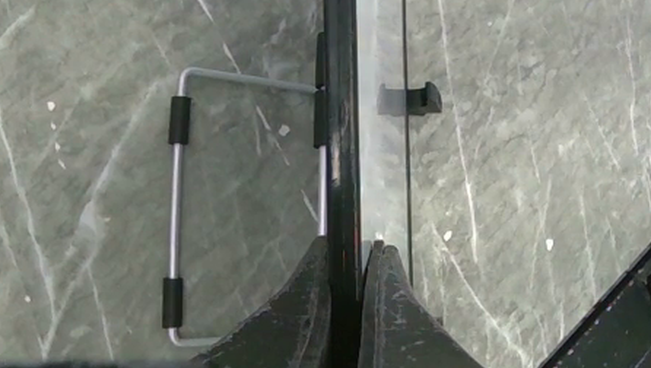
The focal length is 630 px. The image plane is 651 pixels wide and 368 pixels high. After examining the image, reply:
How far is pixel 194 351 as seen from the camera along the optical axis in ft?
1.157

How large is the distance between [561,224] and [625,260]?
0.297 ft

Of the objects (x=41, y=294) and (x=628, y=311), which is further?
(x=628, y=311)

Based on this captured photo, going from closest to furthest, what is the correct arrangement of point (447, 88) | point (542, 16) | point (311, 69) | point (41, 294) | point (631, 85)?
point (41, 294)
point (311, 69)
point (447, 88)
point (542, 16)
point (631, 85)

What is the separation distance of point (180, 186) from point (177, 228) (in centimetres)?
2.3

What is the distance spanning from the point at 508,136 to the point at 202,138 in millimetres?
244

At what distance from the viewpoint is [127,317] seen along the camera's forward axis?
337 mm

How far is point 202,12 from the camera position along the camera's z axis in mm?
372

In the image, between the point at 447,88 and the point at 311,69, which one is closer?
the point at 311,69

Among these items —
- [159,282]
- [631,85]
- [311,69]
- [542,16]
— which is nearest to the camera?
[159,282]

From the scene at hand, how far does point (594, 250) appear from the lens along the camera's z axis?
52.3 centimetres

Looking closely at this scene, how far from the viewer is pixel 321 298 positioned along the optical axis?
0.342 ft

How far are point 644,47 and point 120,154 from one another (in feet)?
1.631

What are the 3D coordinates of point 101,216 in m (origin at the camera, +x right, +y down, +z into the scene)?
(-0.114, 0.017, 0.336)

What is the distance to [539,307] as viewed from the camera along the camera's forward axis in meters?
0.484

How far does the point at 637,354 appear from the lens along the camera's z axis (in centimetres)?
53.4

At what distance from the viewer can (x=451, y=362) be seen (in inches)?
3.10

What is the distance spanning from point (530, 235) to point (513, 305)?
0.189 feet

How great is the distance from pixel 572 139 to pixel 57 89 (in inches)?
15.56

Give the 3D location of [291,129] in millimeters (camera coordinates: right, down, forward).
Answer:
(-20, -34, 393)

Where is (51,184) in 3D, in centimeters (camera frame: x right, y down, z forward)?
(-13.5, 0.0, 32.6)

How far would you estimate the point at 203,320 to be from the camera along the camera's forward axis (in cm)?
35.7

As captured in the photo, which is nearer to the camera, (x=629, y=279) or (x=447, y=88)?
(x=447, y=88)
